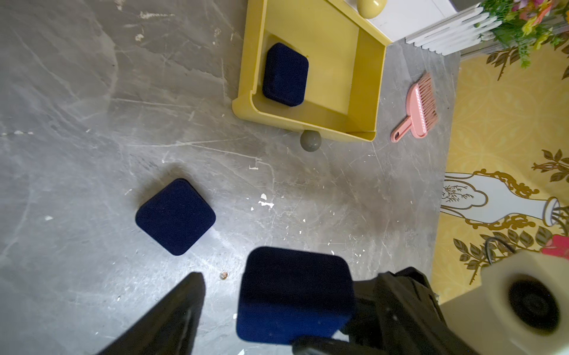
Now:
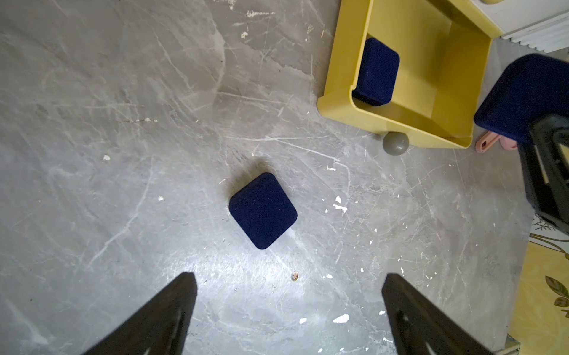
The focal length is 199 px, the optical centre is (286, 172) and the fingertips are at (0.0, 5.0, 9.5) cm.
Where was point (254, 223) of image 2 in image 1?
[165, 231]
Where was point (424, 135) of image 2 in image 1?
[333, 132]
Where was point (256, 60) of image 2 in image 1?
[157, 64]
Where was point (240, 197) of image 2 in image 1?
[147, 206]
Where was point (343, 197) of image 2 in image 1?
[268, 193]
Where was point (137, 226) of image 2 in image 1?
[18, 252]
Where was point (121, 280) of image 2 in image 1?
[2, 314]
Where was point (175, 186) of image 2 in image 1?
[67, 202]
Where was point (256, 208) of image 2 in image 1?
[167, 216]
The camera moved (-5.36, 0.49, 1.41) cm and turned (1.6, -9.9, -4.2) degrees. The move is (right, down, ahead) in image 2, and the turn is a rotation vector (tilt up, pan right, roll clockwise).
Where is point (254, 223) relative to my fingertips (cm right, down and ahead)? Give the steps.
In image 1: (165, 231)
Lens distortion: small
Without the rotation = (165, 231) rotated by (-1.6, 9.9, 4.2) degrees = (204, 225)
Parallax in x = 204 - 254 = -50 px
Pixels from centre = 204 - 286 = -82 px
Depth = (focal length · move right - pixels from centre · move ahead) / parallax = (199 · (-5.36) - (-82) · 1.41) / (-50) = (-1066.64 - (-115.62)) / (-50) = -951.02 / (-50) = 19.0 cm
Right of the camera ≈ -3.1 cm
Down from the camera ≈ 4.6 cm
From the fingertips = (right, down, depth) - fingertips = (-3.1, 4.6, 19.0) - (0.0, 5.0, 9.5) = (-3.1, -0.4, 9.5) cm
Between the fingers? no
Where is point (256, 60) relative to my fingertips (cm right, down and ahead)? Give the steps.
In image 1: (157, 64)
Lens distortion: small
Without the rotation = (157, 64) rotated by (-1.6, 9.9, 4.2) degrees = (210, 73)
Parallax in x = 210 - 256 = -46 px
Pixels from centre = 210 - 286 = -76 px
Depth = (focal length · move right - pixels from centre · move ahead) / parallax = (199 · (-5.36) - (-76) · 1.41) / (-46) = (-1066.64 - (-107.16)) / (-46) = -959.48 / (-46) = 20.9 cm
Right of the camera ≈ -3.1 cm
Down from the camera ≈ -11.0 cm
From the fingertips = (right, down, depth) - fingertips = (-3.1, -11.0, 20.9) - (0.0, 5.0, 9.5) = (-3.1, -16.0, 11.4) cm
Between the fingers? no
